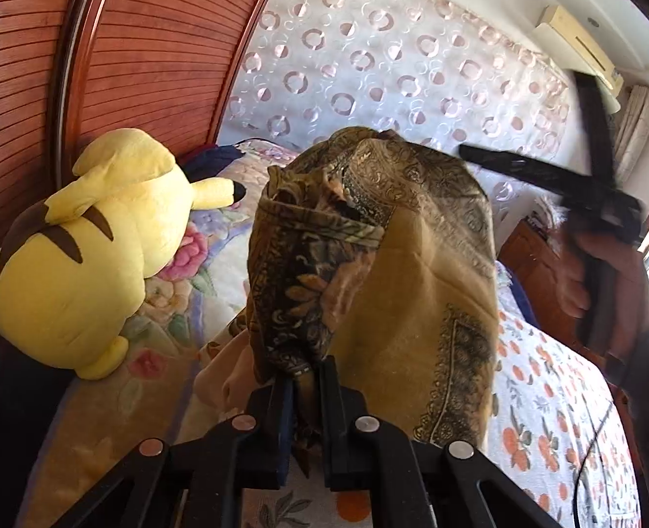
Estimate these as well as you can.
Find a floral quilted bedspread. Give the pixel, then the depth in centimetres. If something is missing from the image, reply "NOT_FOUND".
<160, 315>, 38.5cm
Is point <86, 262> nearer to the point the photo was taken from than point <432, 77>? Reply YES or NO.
YES
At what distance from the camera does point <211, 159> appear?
around 77.7cm
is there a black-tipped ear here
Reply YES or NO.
YES
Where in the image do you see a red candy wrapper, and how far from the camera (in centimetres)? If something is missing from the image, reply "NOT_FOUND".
NOT_FOUND
